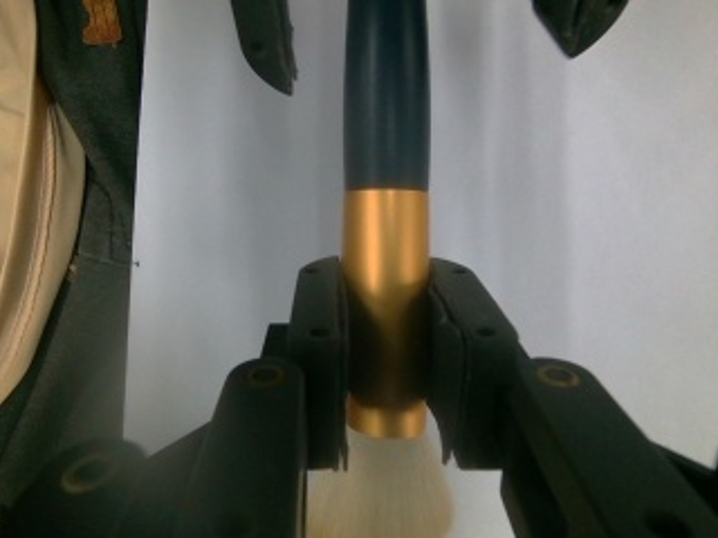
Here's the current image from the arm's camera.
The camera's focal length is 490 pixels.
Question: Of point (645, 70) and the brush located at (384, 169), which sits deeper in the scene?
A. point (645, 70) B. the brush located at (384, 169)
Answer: A. point (645, 70)

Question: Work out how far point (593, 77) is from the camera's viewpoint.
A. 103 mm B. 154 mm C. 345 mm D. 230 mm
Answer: B. 154 mm

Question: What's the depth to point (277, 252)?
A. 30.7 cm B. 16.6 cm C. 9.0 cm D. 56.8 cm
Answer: B. 16.6 cm

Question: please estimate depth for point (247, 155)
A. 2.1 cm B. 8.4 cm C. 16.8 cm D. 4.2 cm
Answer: C. 16.8 cm

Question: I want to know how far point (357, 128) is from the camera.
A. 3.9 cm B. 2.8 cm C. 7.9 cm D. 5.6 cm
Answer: C. 7.9 cm

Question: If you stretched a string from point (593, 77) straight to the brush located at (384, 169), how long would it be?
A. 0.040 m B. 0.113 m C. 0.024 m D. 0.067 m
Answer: B. 0.113 m

